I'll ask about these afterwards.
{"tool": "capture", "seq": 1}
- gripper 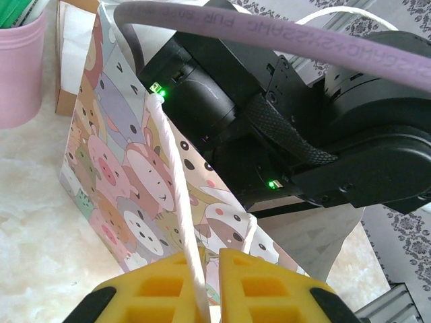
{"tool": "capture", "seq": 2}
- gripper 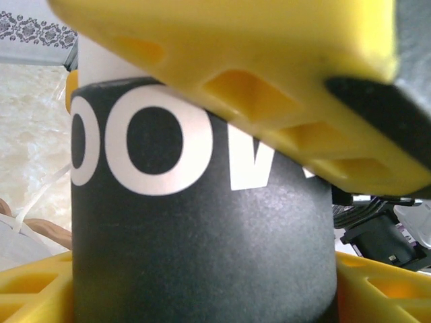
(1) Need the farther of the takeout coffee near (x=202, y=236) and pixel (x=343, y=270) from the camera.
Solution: Pixel (x=343, y=270)
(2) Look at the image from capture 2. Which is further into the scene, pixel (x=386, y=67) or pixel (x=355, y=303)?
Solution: Pixel (x=355, y=303)
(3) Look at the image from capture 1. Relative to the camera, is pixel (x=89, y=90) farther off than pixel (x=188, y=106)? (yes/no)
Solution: Yes
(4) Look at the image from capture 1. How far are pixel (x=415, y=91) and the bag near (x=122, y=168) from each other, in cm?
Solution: Roughly 17.7 centimetres
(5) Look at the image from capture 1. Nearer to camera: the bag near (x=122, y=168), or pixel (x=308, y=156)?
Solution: Pixel (x=308, y=156)
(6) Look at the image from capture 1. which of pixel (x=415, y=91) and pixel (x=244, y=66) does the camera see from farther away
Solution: Pixel (x=244, y=66)
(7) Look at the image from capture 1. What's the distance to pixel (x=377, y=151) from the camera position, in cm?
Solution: Roughly 10.5 centimetres
